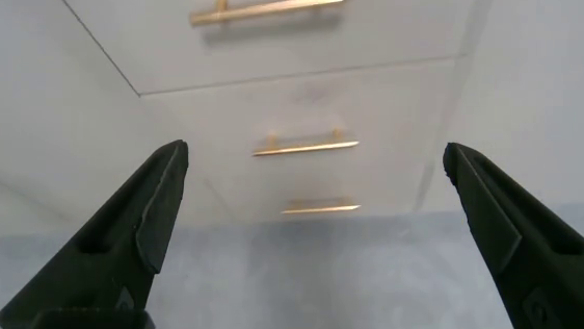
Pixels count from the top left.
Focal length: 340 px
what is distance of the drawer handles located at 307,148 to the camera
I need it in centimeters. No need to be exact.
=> Close to 51 centimeters.
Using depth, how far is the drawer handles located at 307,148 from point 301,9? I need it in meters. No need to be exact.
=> Looks like 0.22 meters.
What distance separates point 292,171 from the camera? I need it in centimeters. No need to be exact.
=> I'd estimate 58 centimeters.
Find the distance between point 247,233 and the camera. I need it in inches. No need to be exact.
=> 31 inches from the camera.
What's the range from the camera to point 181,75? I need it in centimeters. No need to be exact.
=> I'd say 41 centimeters.
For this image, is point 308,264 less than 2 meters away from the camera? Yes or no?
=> Yes
